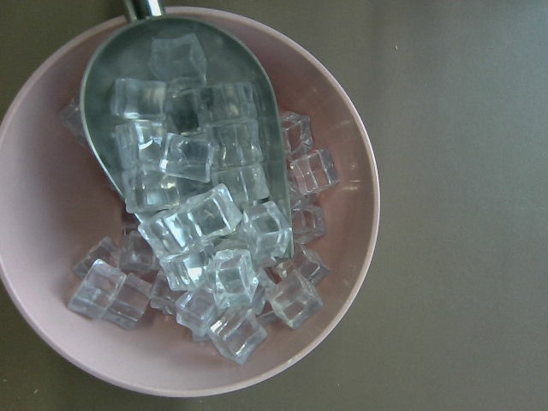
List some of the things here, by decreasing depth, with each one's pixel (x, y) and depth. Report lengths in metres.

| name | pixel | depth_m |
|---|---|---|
| clear ice cube | [308, 223] | 0.262 |
| clear ice cube | [314, 171] | 0.254 |
| clear ice cube | [295, 128] | 0.253 |
| clear ice cube | [105, 250] | 0.251 |
| clear ice cube | [163, 298] | 0.243 |
| pink bowl | [57, 202] | 0.240 |
| clear ice cube | [132, 300] | 0.239 |
| clear ice cube | [103, 282] | 0.231 |
| clear ice cube | [294, 299] | 0.230 |
| clear ice cube | [237, 333] | 0.227 |
| clear ice cube | [196, 310] | 0.224 |
| clear ice cube | [186, 271] | 0.217 |
| clear ice cube | [247, 184] | 0.217 |
| clear ice cube | [236, 143] | 0.216 |
| clear ice cube | [235, 281] | 0.213 |
| clear ice cube | [269, 235] | 0.211 |
| clear ice cube | [132, 98] | 0.207 |
| clear ice cube | [182, 58] | 0.205 |
| clear ice cube | [190, 158] | 0.205 |
| metal scoop | [127, 53] | 0.196 |

